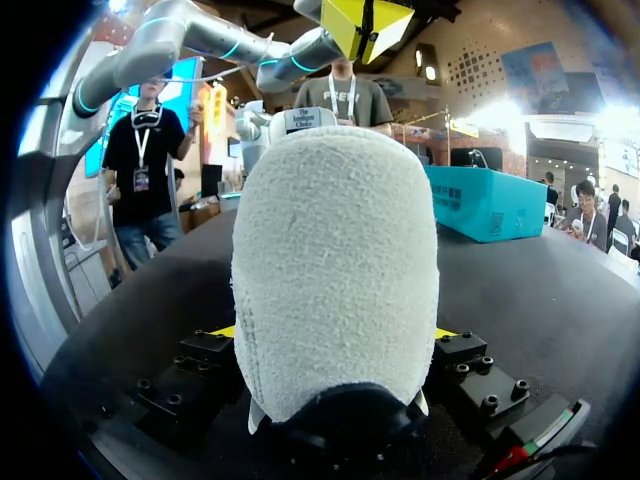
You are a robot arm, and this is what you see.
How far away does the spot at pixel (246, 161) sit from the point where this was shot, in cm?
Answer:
The estimated depth of the spot at pixel (246, 161) from the camera is 173.2 cm.
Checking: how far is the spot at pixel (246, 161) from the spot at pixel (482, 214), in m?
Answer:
The spot at pixel (246, 161) and the spot at pixel (482, 214) sit about 1.931 m from each other.
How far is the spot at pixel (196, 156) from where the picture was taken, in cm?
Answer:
The spot at pixel (196, 156) sits 335.3 cm from the camera.
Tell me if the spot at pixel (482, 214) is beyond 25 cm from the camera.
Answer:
Yes
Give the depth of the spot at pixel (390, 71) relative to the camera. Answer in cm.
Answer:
Looking through the camera, the spot at pixel (390, 71) is about 433.0 cm away.
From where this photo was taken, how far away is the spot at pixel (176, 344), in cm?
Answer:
In this image, the depth of the spot at pixel (176, 344) is roughly 12.6 cm.
